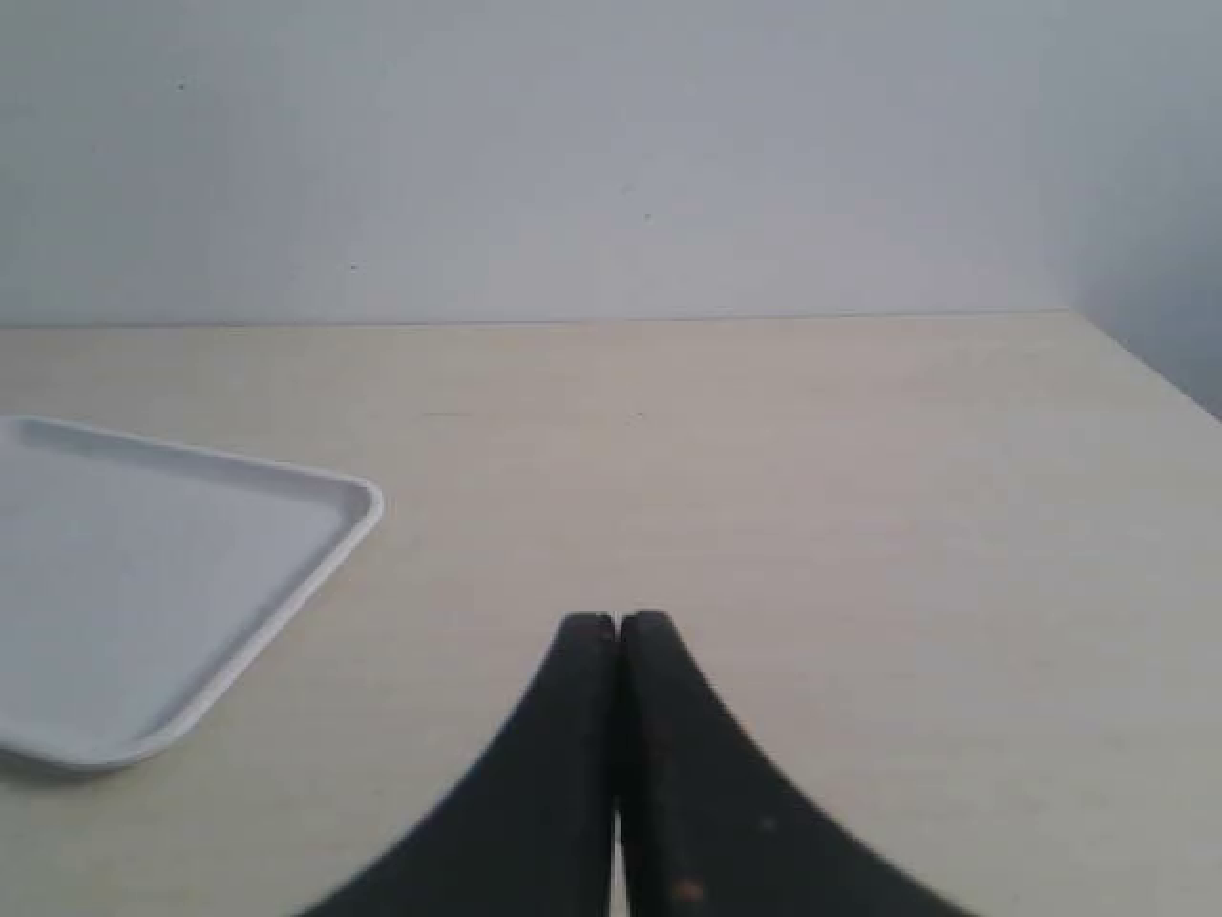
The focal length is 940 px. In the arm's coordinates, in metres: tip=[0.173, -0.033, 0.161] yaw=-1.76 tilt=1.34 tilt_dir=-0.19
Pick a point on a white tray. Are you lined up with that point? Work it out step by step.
White tray: at (165, 553)
Spot straight below the gripper: below the picture
Error right in the picture ≈ -0.204 m
Error up in the picture ≈ 0.255 m
Picture right, in the arm's axes = (cos(yaw), sin(yaw)) = (cos(-1.76), sin(-1.76)) = (-0.188, -0.982)
Picture up, in the arm's axes = (-sin(yaw), cos(yaw)) = (0.982, -0.188)
Move = error right · picture right + error up · picture up = -0.204 · (-0.188, -0.982) + 0.255 · (0.982, -0.188) = (0.289, 0.152) m
New position = tip + move = (0.173, -0.033) + (0.289, 0.152) = (0.462, 0.119) m
Distance to move = √(0.289² + 0.152²) = 0.327 m
Lined up (within 0.02 m)? 0.327 ≥ 0.02, so no
